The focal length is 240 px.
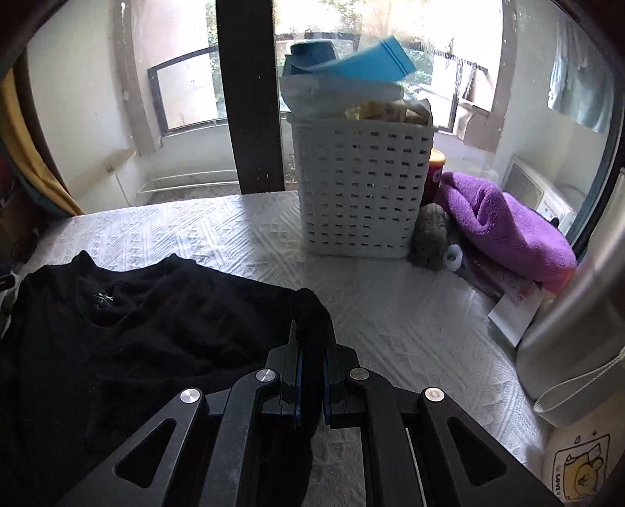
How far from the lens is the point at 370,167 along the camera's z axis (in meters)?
0.142

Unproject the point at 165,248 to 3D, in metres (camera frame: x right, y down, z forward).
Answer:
(-0.154, -0.022, 0.227)

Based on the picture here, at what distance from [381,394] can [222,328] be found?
11.2 centimetres

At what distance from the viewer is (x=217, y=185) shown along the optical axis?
5.219 feet

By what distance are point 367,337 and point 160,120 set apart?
79.60 inches

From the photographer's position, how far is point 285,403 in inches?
2.64

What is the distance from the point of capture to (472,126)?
1166 mm

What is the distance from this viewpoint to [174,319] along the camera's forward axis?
14.7cm

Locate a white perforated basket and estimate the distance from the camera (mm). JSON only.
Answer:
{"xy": [359, 187], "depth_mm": 155}

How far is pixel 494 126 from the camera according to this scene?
110.2 centimetres

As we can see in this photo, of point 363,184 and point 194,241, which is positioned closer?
point 363,184

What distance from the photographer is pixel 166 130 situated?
140.5 cm

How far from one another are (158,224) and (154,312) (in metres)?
0.153

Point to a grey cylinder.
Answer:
(574, 312)

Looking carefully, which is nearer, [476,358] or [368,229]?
[476,358]

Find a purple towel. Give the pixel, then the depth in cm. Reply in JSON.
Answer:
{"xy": [504, 230], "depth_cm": 13.3}

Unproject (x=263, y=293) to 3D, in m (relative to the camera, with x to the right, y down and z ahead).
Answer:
(-0.033, 0.018, 0.166)

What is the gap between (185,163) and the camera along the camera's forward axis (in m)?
1.481

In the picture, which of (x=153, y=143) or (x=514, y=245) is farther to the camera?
(x=153, y=143)

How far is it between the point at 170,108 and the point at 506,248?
205.2 cm
